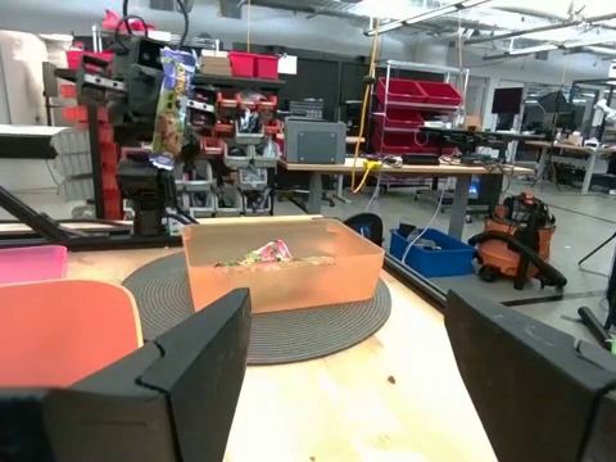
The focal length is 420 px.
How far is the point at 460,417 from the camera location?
0.353 meters

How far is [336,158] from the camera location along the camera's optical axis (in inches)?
96.86

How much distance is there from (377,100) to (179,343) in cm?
498.2

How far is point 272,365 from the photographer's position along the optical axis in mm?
412

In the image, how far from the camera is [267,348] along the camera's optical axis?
0.434 meters

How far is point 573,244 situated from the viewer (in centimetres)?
368.5

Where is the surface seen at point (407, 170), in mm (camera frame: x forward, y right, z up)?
(2612, 631, 385)

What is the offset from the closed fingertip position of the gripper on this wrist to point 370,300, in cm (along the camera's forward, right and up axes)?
(44.8, 7.3, -7.5)

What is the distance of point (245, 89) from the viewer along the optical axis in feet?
7.463

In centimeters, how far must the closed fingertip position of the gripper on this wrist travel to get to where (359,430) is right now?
26.9

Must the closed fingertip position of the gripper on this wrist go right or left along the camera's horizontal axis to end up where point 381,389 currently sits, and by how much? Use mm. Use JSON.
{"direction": "right", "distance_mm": 58}

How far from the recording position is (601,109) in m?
5.225

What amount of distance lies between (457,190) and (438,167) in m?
0.602

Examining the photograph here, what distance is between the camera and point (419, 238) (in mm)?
3109

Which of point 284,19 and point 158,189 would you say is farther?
point 284,19

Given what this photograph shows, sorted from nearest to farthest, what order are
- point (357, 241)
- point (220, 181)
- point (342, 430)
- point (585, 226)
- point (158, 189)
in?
point (342, 430)
point (357, 241)
point (158, 189)
point (220, 181)
point (585, 226)

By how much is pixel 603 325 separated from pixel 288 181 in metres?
2.366

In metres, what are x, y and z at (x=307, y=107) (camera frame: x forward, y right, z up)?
(4.621, -0.004, 1.383)

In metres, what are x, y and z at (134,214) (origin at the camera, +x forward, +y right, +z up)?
(0.711, -0.299, 0.028)

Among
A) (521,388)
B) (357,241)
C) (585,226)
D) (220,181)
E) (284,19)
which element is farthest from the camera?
(284,19)

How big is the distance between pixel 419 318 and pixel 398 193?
461.1cm

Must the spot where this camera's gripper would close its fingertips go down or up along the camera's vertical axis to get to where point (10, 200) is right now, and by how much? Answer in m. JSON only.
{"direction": "up", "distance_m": 0.065}

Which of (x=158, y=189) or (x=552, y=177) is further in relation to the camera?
(x=552, y=177)

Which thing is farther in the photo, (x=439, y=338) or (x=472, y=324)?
(x=439, y=338)

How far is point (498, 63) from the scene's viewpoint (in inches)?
209.49

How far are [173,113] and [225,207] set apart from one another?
201.4 cm

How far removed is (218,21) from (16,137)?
266.6 centimetres
